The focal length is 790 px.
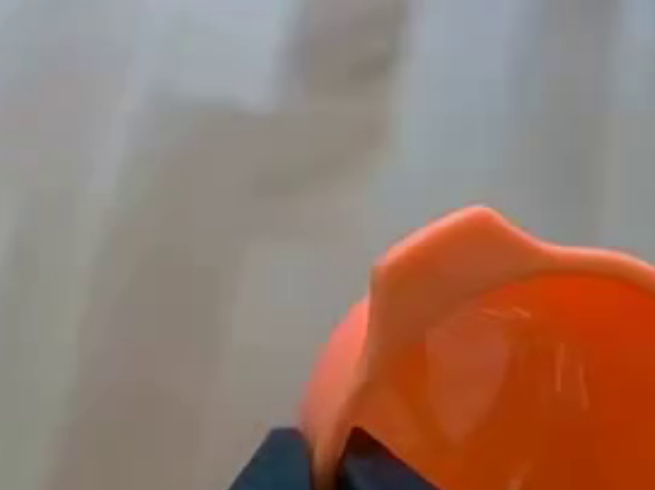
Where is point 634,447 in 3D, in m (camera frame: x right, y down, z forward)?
(0.049, 0.033, 0.130)

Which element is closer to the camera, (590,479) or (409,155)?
(590,479)

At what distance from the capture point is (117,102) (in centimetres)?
29.4

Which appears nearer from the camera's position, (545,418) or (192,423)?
(545,418)

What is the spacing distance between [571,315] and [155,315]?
180mm

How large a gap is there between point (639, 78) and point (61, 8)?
242 mm

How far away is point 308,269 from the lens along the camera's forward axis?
0.298 metres

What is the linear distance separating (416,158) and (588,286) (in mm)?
198

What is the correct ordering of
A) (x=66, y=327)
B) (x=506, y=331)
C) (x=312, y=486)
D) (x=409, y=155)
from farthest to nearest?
(x=409, y=155) > (x=66, y=327) > (x=506, y=331) > (x=312, y=486)

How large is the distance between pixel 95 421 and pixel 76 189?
85 millimetres

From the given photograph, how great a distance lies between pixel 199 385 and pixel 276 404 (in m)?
0.029

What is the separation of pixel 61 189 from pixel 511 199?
176 mm

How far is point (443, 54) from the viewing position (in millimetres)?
336

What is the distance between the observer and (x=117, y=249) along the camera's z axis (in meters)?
0.280

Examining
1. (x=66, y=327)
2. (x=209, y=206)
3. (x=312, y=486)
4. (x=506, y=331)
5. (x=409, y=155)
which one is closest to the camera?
(x=312, y=486)

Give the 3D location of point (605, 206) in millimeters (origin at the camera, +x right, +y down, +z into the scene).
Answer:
(113, -15, 339)

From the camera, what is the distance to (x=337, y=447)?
9.5cm

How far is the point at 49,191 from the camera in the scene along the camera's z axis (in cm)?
27.8

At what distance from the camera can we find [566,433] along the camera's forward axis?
0.132m

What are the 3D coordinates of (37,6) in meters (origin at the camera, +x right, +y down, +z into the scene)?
(-0.110, -0.090, 0.294)

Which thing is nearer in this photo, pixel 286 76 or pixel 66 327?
pixel 66 327

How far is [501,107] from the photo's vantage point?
13.28 inches

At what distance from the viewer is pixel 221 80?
0.307m
